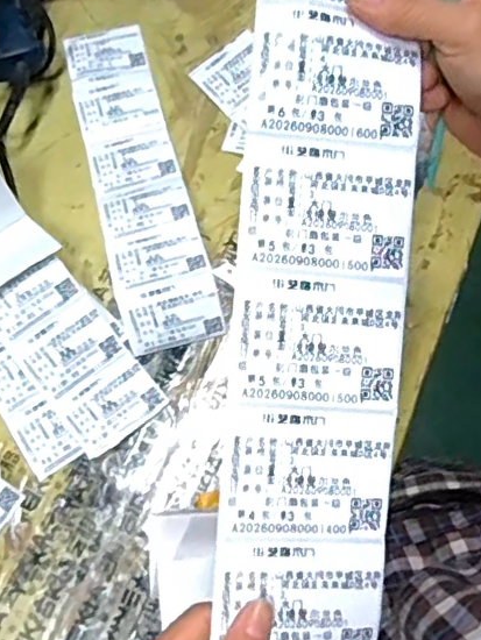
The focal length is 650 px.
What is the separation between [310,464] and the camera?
0.305 meters

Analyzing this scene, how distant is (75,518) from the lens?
1.747 feet

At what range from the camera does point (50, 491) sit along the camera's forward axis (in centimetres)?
54.0

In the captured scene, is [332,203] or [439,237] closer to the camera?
[332,203]

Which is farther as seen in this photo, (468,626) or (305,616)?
(305,616)

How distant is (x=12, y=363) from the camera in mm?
565

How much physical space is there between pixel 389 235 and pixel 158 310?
28.7 centimetres

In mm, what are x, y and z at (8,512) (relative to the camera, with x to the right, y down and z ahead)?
(-190, 158, 530)

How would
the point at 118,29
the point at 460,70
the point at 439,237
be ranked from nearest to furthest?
the point at 460,70
the point at 439,237
the point at 118,29

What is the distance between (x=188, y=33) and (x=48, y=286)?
1.053ft

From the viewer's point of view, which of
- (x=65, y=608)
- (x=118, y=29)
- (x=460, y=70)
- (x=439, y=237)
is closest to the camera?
(x=460, y=70)

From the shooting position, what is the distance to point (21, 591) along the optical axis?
51.7 centimetres

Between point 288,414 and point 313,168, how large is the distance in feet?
0.383

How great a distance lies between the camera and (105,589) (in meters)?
0.516

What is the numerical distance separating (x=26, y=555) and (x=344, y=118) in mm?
424

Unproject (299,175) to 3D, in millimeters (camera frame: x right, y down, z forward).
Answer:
(28, -68, 305)

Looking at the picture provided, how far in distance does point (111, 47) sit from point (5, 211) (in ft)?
0.771

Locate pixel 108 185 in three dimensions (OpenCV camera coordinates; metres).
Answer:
(-0.127, -0.130, 0.629)

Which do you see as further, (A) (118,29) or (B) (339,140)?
(A) (118,29)

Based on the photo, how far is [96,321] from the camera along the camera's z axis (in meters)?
0.572

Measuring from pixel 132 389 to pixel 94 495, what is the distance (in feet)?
0.305

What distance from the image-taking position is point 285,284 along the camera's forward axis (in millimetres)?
302

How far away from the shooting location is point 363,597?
0.308 m
